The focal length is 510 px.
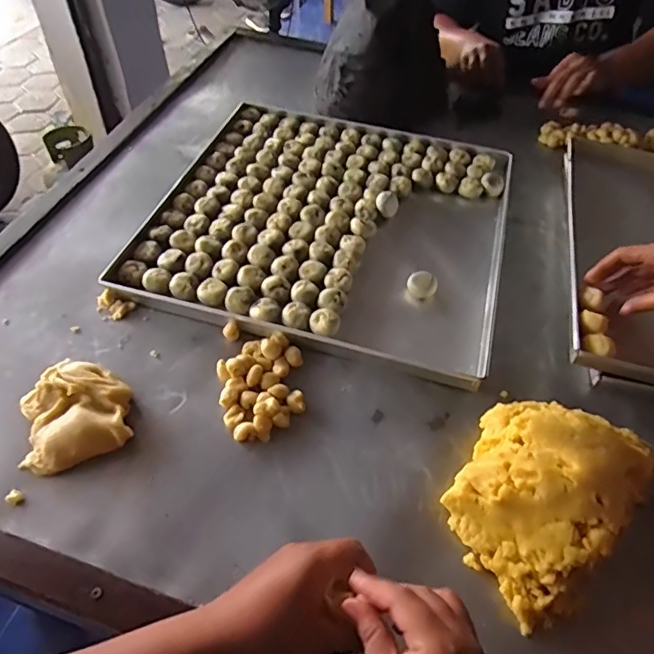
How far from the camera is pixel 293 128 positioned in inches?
36.74

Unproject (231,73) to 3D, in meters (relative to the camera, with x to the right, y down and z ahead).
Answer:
(-0.208, -0.548, 1.111)

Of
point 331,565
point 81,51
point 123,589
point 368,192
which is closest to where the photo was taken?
point 331,565

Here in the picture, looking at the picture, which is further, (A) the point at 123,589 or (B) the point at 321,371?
(B) the point at 321,371

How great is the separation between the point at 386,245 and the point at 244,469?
400 millimetres

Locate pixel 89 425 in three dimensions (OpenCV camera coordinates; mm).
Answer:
(-247, 102, 532)

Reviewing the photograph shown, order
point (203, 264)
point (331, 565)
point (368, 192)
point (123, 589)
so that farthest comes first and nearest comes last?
point (368, 192) → point (203, 264) → point (123, 589) → point (331, 565)

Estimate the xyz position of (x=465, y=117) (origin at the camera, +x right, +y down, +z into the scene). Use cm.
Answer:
(27.4, -41.3, 101.3)

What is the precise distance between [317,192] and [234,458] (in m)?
0.453

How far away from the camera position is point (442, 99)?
1003 millimetres

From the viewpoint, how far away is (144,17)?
1803mm

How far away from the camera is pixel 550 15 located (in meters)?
1.152

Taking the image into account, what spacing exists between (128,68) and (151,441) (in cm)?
171.4

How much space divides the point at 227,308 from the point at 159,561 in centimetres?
30.8

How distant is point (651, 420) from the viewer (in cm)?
60.6

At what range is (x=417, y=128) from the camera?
3.247 feet

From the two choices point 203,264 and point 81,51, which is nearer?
point 203,264

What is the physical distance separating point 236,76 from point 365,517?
3.179 ft

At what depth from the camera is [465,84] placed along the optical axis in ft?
3.772

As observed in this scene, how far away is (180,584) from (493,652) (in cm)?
29.3

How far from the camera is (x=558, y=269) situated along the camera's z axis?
784mm

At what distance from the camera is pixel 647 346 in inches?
25.66
